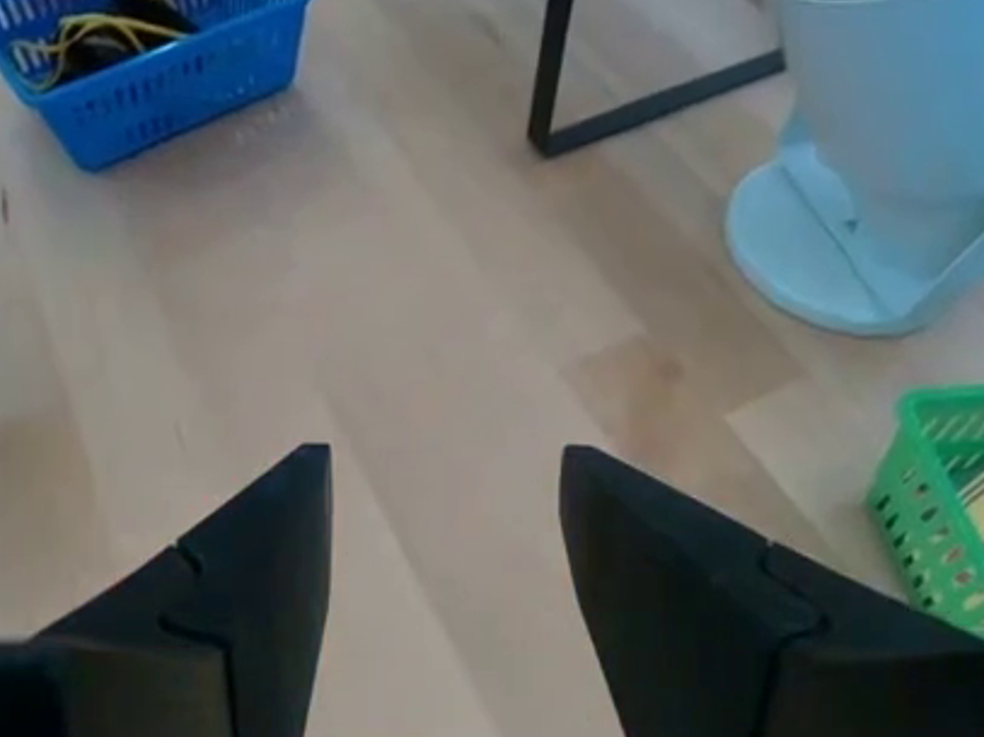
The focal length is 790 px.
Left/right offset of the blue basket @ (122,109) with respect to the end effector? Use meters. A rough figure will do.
left: 0.14 meters

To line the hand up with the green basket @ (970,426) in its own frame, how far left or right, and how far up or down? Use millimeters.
right: 189 millimeters, then down: 63 millimeters

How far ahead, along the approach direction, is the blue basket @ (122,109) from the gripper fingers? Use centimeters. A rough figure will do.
29 centimeters

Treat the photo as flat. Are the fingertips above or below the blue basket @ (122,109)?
below

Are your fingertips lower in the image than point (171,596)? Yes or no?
no

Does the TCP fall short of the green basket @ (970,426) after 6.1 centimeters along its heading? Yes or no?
yes

